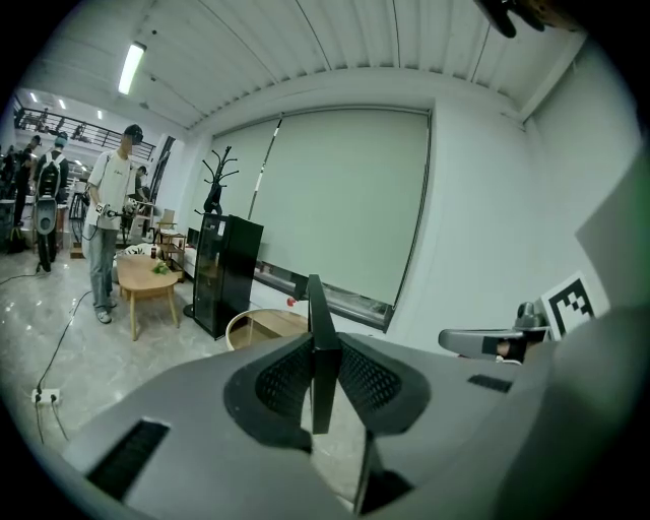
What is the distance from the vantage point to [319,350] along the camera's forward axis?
3.61 inches

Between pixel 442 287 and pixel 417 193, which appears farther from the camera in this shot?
pixel 417 193

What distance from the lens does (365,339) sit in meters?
0.094

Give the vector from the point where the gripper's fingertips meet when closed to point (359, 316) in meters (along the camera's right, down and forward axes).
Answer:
(0.316, 0.490, 1.287)

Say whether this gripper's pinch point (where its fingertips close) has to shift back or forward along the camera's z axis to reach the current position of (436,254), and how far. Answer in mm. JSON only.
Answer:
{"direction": "forward", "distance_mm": 796}

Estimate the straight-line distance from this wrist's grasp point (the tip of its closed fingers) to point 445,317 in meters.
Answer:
1.185

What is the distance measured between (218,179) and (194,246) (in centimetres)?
183.1

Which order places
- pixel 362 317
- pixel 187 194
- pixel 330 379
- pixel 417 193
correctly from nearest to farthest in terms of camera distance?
1. pixel 330 379
2. pixel 417 193
3. pixel 362 317
4. pixel 187 194

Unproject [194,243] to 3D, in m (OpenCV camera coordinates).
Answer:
(-2.418, -0.304, 2.336)

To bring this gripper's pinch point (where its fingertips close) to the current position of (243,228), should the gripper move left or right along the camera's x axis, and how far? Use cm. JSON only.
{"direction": "left", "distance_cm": 66.4}

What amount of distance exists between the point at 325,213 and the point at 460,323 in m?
1.403

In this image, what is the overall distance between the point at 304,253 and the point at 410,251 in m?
0.939

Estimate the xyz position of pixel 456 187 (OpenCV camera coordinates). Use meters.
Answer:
(0.938, -0.517, 0.837)

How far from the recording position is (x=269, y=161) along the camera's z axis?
159.9cm

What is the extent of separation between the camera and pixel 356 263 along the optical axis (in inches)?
50.56

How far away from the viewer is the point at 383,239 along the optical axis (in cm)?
121.2

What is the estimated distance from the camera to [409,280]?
113.3 centimetres

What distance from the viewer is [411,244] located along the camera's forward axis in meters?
1.139

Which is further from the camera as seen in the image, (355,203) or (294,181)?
(294,181)

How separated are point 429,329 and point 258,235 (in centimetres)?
158.0

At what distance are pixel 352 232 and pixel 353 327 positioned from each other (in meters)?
0.840

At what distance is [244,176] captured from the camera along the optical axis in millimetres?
1736

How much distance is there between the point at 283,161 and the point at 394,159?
1.166m

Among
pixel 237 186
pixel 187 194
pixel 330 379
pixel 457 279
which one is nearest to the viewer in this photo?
pixel 330 379

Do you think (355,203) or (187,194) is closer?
(355,203)

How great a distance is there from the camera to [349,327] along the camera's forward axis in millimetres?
1265

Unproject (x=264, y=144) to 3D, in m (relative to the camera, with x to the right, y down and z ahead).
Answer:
(-0.783, -1.493, 1.642)
